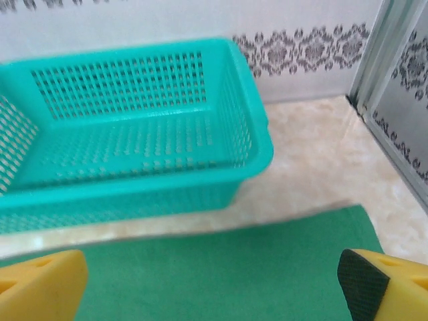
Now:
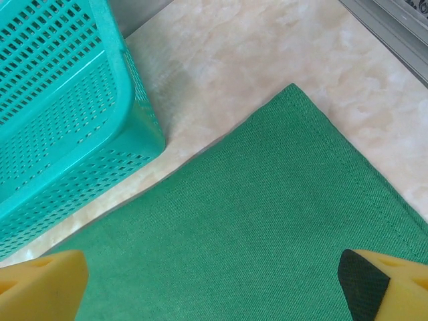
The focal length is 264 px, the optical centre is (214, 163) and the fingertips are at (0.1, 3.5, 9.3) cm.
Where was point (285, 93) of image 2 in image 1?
[352, 209]
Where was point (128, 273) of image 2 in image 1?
[153, 303]
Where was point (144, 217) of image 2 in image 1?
[194, 255]
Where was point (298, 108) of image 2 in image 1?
[360, 225]
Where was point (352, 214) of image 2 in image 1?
out of view
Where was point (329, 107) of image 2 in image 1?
[378, 234]
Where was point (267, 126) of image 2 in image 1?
[329, 226]
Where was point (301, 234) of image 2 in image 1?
out of view
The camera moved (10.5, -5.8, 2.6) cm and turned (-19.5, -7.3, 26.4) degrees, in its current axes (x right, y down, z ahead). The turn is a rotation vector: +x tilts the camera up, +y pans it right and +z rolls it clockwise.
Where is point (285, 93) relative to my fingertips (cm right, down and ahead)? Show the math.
Match in image 1: (352, 209)
Lens distortion: small
With the camera's turn undone = (352, 209) rotated by (19.5, 7.3, -26.4) degrees = (390, 38)
Disparity in x = 390 - 285 = 105 px
Pixels from centre = 390 - 214 = 176 px
Depth = (focal length * move right - pixels from centre * move ahead) / disparity = (264 * 10.5 - 176 * 2.6) / 105 = (2772 - 457.6) / 105 = 2314.4 / 105 = 22.0 cm
Right of the camera = (x - centre x) * depth / focal length = (285 - 214) * 22.0 / 264 = 5.9 cm
Down from the camera = (y - centre y) * depth / focal length = (93 - 163) * 22.0 / 264 = -5.8 cm
From the fingertips = (right, down, depth) - fingertips = (5.9, -5.8, 22.0) - (0.1, 3.5, 9.3) = (5.8, -9.3, 12.7) cm
Between the fingers? no
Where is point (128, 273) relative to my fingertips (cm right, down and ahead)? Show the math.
Match in image 1: (153, 303)
Lens distortion: small
With the camera's turn undone = (153, 303) rotated by (19.5, 7.3, -26.4) degrees = (233, 208)
Disparity in x = 233 - 128 = 105 px
Pixels from centre = 233 - 214 = 19 px
Depth = (focal length * move right - pixels from centre * move ahead) / disparity = (264 * 10.5 - 19 * 2.6) / 105 = (2772 - 49.4) / 105 = 2722.6 / 105 = 25.9 cm
Right of the camera = (x - centre x) * depth / focal length = (128 - 214) * 25.9 / 264 = -8.4 cm
Down from the camera = (y - centre y) * depth / focal length = (273 - 163) * 25.9 / 264 = 10.8 cm
From the fingertips = (right, down, depth) - fingertips = (-8.4, 10.8, 25.9) - (0.1, 3.5, 9.3) = (-8.5, 7.3, 16.6) cm
Between the fingers? no
